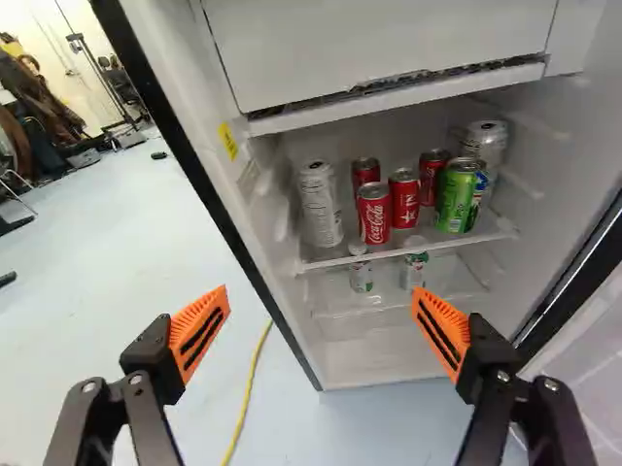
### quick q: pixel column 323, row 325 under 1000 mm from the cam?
yes

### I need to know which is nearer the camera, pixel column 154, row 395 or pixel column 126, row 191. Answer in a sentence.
Of pixel column 154, row 395 and pixel column 126, row 191, the one in front from the camera's view is pixel column 154, row 395.

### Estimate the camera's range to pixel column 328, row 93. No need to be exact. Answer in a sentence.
From the lens, pixel column 328, row 93 is about 251 mm away.

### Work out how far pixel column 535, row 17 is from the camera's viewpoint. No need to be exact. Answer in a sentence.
Looking through the camera, pixel column 535, row 17 is about 213 mm away.

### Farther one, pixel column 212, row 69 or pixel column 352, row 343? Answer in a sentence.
Of pixel column 212, row 69 and pixel column 352, row 343, the more distant from the viewpoint is pixel column 352, row 343.

